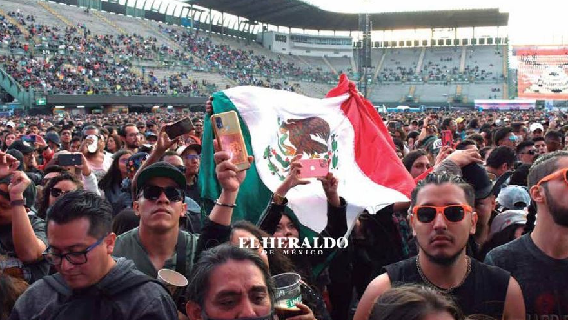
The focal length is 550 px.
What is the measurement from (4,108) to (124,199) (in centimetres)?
2934

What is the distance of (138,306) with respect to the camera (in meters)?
2.18

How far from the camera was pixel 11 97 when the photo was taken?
33447mm

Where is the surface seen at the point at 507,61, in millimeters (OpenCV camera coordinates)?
(24848, -10921, 61169)

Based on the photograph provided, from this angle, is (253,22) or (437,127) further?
(253,22)

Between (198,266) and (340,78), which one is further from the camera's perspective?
(340,78)

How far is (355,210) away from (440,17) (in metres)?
58.0

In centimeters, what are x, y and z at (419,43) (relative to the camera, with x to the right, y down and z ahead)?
(1608, -1382, 6554)

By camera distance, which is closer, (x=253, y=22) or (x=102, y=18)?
(x=102, y=18)

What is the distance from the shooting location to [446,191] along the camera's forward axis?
8.40 ft

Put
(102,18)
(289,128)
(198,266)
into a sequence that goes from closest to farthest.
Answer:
(198,266), (289,128), (102,18)

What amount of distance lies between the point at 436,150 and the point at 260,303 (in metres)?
5.91

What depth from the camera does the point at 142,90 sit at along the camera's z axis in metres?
38.5

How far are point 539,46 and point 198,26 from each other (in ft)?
139

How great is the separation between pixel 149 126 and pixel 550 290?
446 inches

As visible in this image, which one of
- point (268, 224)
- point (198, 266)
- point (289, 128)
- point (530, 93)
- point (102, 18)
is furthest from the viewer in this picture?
point (530, 93)

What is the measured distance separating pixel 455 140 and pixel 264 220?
8.51 m

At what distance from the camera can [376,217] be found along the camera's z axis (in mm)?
4312

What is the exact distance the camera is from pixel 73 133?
11.8m

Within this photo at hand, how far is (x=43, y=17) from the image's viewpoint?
4154 centimetres

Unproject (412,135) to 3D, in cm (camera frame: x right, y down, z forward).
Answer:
(266, -50, 1141)

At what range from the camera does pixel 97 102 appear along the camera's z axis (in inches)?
1372

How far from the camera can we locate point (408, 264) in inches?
99.7
